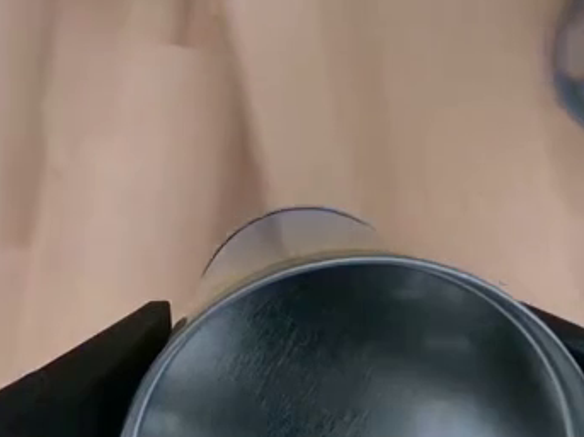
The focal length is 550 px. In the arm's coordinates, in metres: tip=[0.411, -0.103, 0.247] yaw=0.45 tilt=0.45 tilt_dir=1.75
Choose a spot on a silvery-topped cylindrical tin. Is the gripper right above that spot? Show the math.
Silvery-topped cylindrical tin: at (365, 402)
Going straight down, the gripper lands at: (343, 320)
Gap right in the image ≈ -0.003 m
Gap up in the image ≈ -0.010 m
Image right, in the arm's axes = (cos(yaw), sin(yaw)) = (cos(0.45), sin(0.45)) = (0.900, 0.435)
Image up, in the arm's axes = (-sin(yaw), cos(yaw)) = (-0.435, 0.900)
Move = gap right × image right + gap up × image up = -0.003 × (0.900, 0.435) + (-0.010) × (-0.435, 0.900) = (0.002, -0.010) m
Target = tip + move = (0.411, -0.103) + (0.002, -0.010) = (0.413, -0.113) m
Distance to move = √(0.002² + (-0.010)²) = 0.010 m
Lined up (within 0.02 m)? 0.010 < 0.02, so yes
